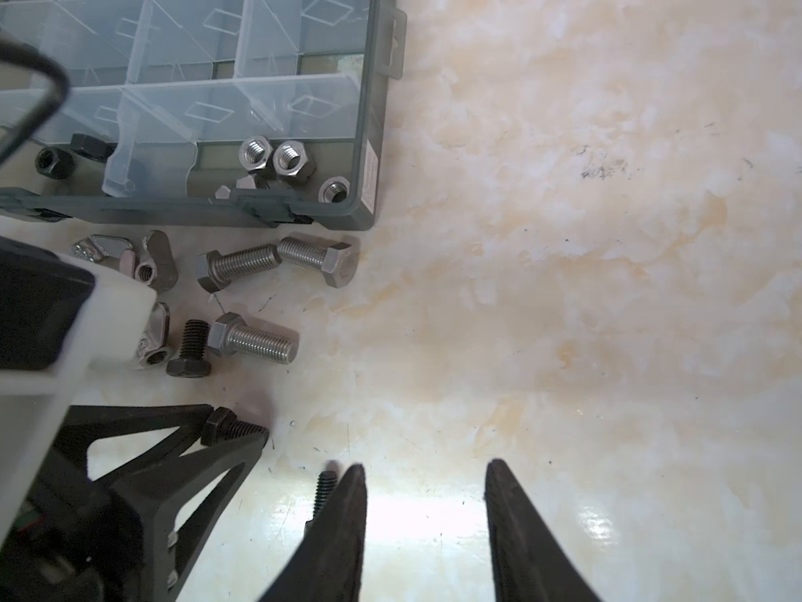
my fingertips and the black hex nut at [55, 164], less than 10in apart?
(A) Yes
(B) No
B
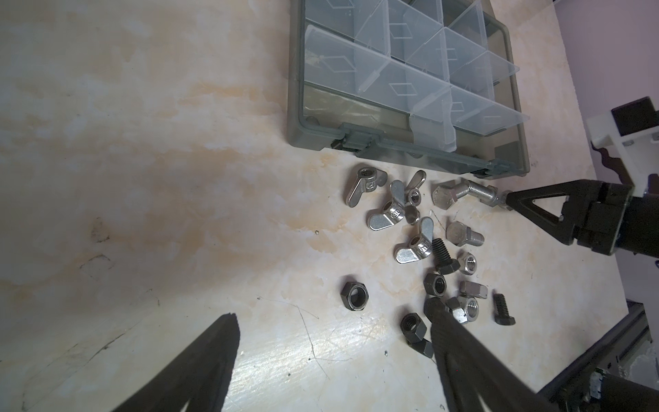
my fingertips and the black hex nut at [433, 282], less than 3in apart?
(A) No
(B) Yes
A
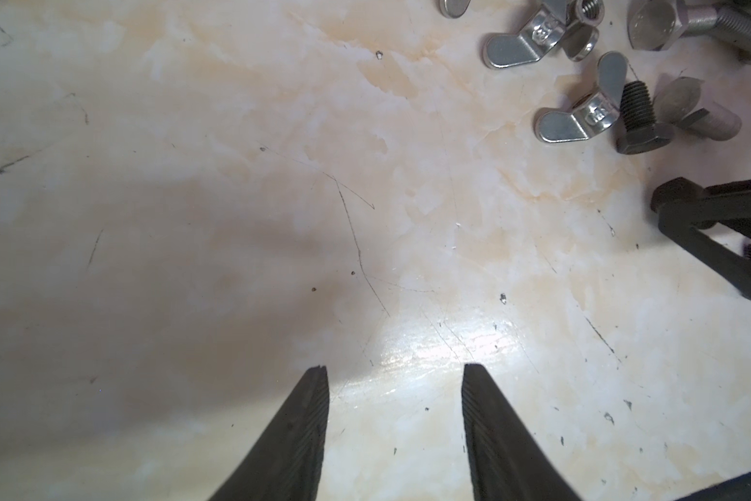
my fingertips and the black hex bolt at [646, 136], less than 3.5in apart?
(A) No
(B) Yes
A
